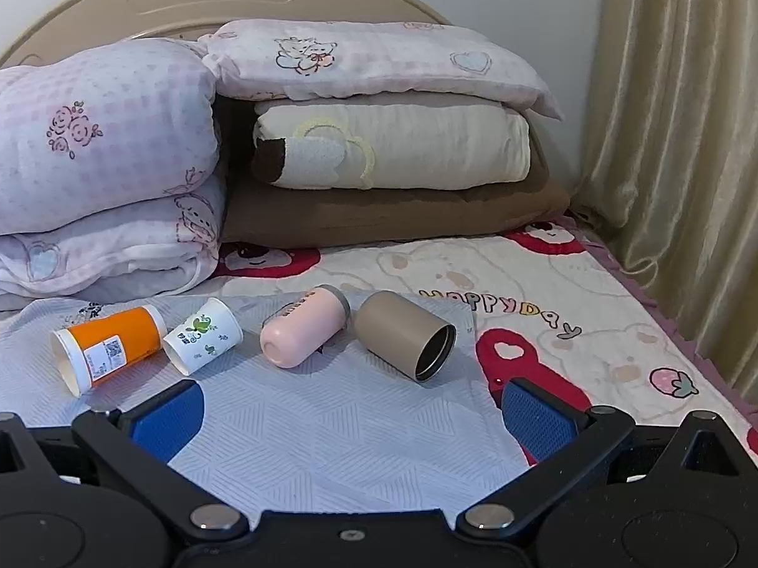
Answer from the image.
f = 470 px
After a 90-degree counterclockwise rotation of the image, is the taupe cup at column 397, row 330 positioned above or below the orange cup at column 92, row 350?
above
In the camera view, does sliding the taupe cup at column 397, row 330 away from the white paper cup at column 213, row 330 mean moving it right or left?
right
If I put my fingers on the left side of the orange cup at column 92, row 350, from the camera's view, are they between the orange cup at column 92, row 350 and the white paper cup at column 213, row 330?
no
